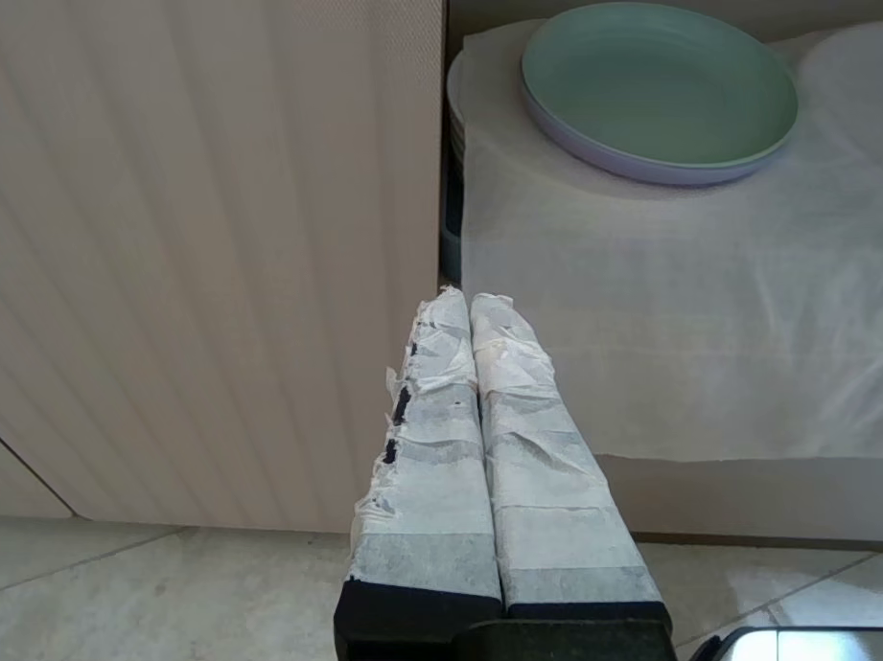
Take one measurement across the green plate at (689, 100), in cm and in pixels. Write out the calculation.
Real size ≈ 19.5 cm
Endpoints: (520, 65), (793, 123)
Size in the image = √((793 - 520)² + (123 - 65)²) = 279 px
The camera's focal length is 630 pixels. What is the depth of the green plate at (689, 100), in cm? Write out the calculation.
Depth = focal length × real size / size in the image = 630 × 19.5 / 279 = 44.0 cm
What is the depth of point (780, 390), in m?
0.458
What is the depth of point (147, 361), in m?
0.459
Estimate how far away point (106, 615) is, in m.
0.708
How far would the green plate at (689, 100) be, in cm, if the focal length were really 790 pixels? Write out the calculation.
Depth = focal length × real size / size in the image = 790 × 19.5 / 279 = 55.2 cm
